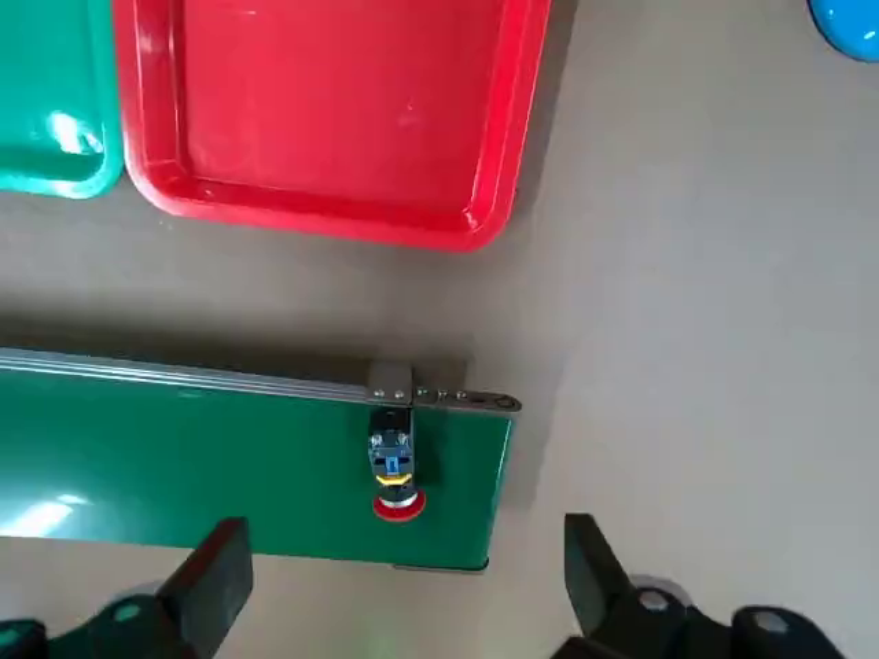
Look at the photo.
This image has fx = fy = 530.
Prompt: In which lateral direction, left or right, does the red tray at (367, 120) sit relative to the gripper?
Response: Left.

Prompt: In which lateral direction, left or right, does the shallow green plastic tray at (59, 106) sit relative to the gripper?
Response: Left.

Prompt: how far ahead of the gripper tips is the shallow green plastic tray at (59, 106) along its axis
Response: Approximately 0.230 m.

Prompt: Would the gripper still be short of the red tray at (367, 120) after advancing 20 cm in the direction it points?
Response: yes

